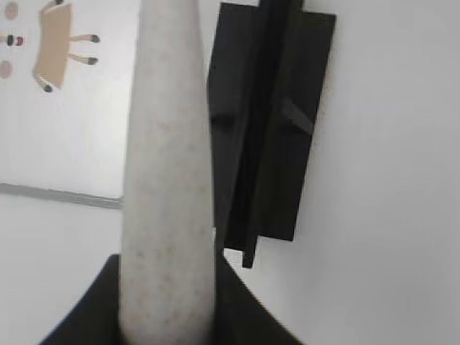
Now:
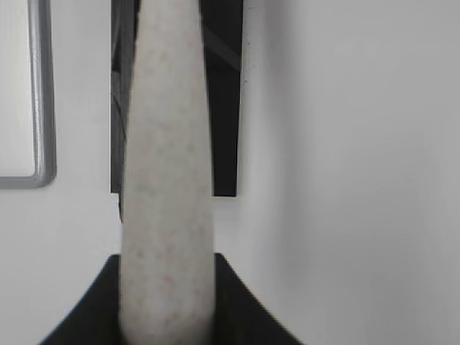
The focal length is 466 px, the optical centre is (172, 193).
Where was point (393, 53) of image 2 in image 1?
[450, 138]
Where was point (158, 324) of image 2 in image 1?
moved
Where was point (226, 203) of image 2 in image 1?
[283, 246]
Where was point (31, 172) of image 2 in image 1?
[119, 196]
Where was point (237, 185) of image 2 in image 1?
[295, 232]
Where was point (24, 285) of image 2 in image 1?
hidden
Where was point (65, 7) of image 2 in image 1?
hidden
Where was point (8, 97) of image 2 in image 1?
[110, 130]
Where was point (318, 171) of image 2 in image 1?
[369, 230]
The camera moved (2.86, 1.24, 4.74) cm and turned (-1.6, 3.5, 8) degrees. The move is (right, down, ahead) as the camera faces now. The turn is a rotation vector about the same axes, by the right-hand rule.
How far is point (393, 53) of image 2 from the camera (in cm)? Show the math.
In image 1: (450, 138)
Lens distortion: small
Corrected for the turn = (450, 138) rotated by (1.6, -3.5, -8) degrees = (403, 92)
Parallax in y = 92 − 53 = 39 px
Pixels from centre = 92 − 193 = -101 px
Depth = (focal length × move down − pixels from centre × move ahead) / parallax = (466 × 1.24 − (-101) × 4.74) / 39 = (577.84 − (-478.74)) / 39 = 1056.58 / 39 = 27.1 cm
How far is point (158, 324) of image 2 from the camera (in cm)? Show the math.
In image 1: it moved, so can't triangulate
Depth by eye ≈ 8.3 cm
